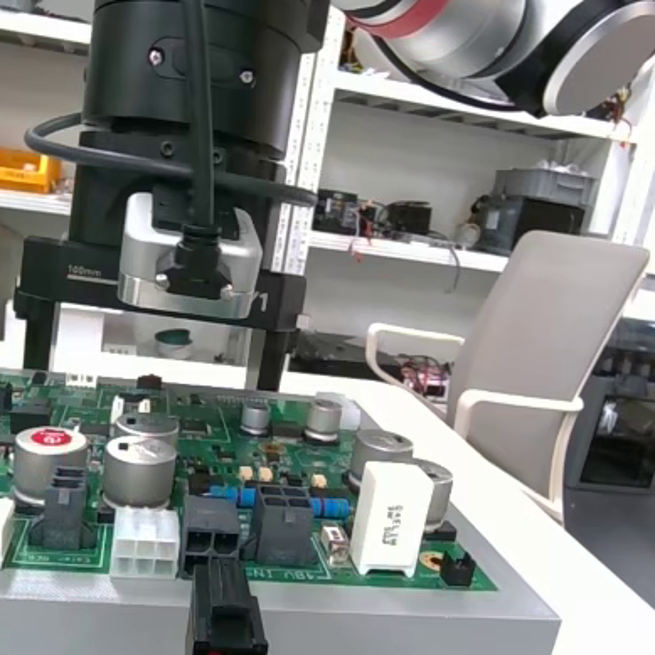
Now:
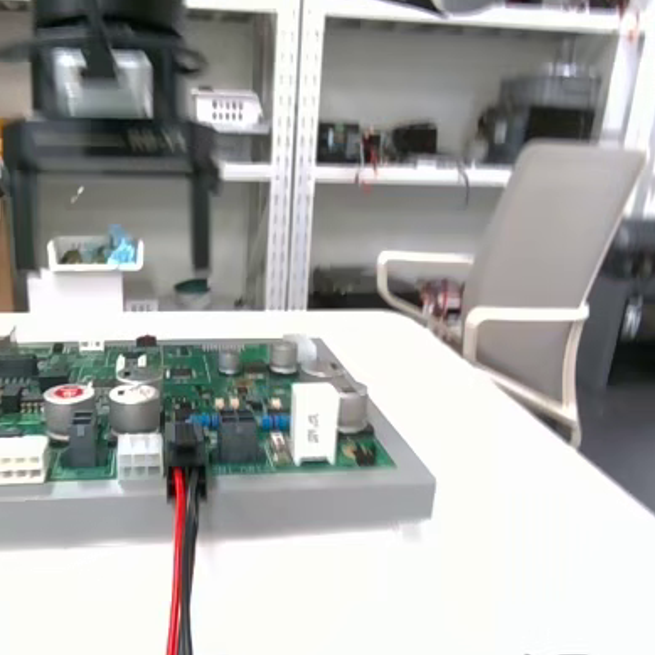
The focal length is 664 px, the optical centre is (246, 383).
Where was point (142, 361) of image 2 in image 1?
[145, 406]
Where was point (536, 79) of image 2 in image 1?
[531, 174]
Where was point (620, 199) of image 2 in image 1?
[623, 295]
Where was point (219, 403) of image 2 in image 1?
[246, 472]
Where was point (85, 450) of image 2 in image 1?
[66, 524]
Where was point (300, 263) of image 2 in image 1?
hidden
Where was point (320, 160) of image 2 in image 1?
[316, 226]
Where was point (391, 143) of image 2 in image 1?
[386, 218]
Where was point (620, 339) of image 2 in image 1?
[596, 434]
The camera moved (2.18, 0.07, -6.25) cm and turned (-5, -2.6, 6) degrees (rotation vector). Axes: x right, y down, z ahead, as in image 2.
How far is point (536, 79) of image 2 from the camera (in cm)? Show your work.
Match in image 1: (531, 174)
Lens distortion: small
Without the rotation = (531, 174) rotated by (5, 2.6, -6) degrees = (550, 71)
Parallax in x = 550 - 536 = 14 px
Pixels from centre = 550 - 246 = 304 px
Depth = (focal length · move right - pixels from centre · move ahead) / parallax = (664 · 2.18 - 304 · (-6.25)) / 14 = (1447.52 - (-1900)) / 14 = 3347.52 / 14 = 239.1 cm
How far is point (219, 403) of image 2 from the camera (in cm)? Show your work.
Match in image 1: (246, 472)
Lens distortion: small
Without the rotation = (246, 472) rotated by (5, 2.6, -6) degrees = (282, 412)
Parallax in x = 282 - 219 = 63 px
Pixels from centre = 282 - 246 = 36 px
Depth = (focal length · move right - pixels from centre · move ahead) / parallax = (664 · 2.18 - 36 · (-6.25)) / 63 = (1447.52 - (-225)) / 63 = 1672.52 / 63 = 26.5 cm
